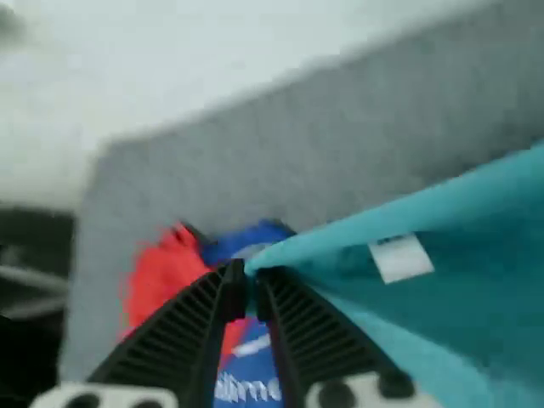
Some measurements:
the point at (x=277, y=28) distance to camera = 44 centimeters.
closer one (the point at (x=160, y=322), the point at (x=252, y=99)) = The point at (x=160, y=322).
sensor-to-point at (x=80, y=151) distance = 62 centimeters.
